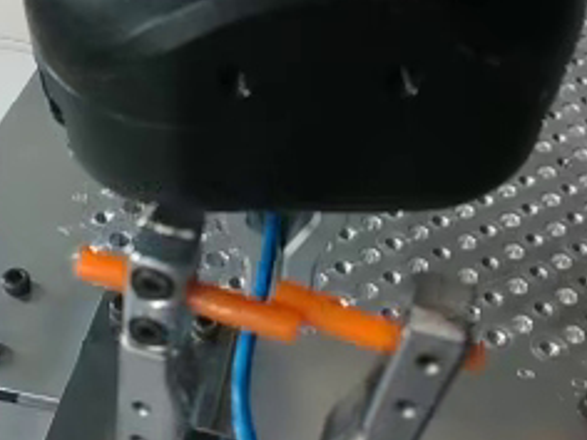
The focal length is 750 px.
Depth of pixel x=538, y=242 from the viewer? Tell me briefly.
Around 34.3 cm.
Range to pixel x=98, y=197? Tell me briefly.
Looks like 31.5 cm.
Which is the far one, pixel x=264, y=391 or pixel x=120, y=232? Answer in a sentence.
My answer is pixel x=120, y=232.
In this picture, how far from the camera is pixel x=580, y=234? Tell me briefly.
35.0 cm, roughly.
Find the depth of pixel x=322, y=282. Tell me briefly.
30.5 cm, roughly.
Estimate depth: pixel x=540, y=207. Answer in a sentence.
The depth is 35.9 cm.
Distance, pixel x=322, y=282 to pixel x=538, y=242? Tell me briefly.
10.3 cm or so.
